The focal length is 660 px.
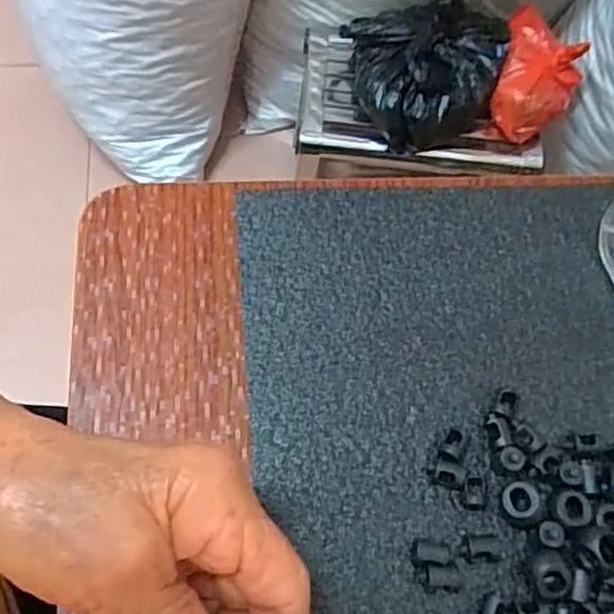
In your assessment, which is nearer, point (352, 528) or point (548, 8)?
point (352, 528)

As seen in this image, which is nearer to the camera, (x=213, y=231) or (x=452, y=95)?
(x=213, y=231)

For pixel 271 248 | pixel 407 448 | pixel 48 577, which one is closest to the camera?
pixel 48 577

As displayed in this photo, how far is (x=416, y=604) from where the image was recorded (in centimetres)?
24.6

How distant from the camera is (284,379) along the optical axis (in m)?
0.28

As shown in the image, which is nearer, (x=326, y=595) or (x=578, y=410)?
(x=326, y=595)

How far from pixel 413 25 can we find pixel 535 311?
544mm

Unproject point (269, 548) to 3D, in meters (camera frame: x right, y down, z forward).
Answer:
(-0.011, 0.070, 0.188)

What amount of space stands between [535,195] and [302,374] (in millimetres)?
157

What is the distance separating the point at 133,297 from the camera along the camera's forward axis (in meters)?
0.30

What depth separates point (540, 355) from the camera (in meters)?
0.30

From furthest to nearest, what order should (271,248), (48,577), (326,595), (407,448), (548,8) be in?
(548,8) → (271,248) → (407,448) → (326,595) → (48,577)

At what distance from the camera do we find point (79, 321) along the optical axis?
0.29m

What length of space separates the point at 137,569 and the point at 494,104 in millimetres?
751

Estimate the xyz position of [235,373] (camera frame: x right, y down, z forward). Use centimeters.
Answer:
(-3.2, 3.0, 29.3)

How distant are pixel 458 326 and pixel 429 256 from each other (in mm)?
37

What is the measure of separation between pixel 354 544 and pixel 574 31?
2.744 feet

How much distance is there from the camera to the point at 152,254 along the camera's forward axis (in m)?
0.31

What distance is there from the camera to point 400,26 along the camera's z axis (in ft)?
2.50

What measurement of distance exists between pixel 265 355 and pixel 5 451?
125mm

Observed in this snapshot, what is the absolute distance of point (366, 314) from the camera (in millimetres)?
299

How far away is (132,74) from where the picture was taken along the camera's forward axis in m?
0.82

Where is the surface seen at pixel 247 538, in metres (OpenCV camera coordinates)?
(-0.017, 0.066, 0.184)
